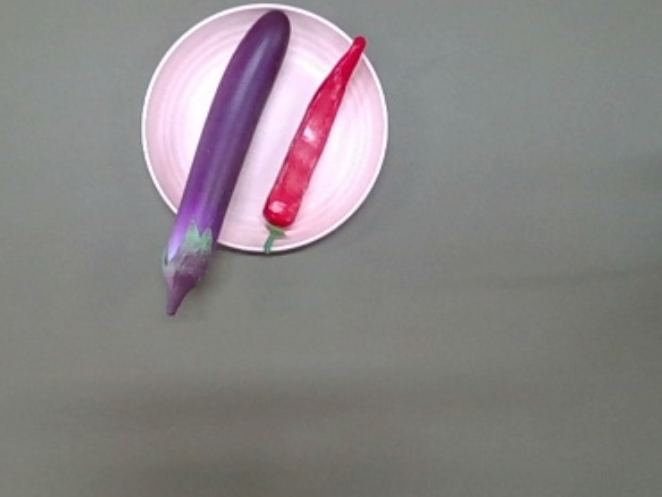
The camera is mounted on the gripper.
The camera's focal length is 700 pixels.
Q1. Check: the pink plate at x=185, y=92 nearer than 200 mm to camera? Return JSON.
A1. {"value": false}

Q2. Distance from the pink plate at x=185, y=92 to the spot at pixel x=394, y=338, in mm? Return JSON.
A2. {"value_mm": 267}

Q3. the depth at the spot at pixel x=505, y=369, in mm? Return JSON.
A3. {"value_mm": 597}

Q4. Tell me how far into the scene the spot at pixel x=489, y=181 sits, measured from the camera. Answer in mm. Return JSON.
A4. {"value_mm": 591}

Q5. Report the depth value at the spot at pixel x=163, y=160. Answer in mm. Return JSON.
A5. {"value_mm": 553}

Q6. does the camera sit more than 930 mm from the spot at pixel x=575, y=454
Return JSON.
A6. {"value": false}

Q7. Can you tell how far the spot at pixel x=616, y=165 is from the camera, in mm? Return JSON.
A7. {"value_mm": 599}

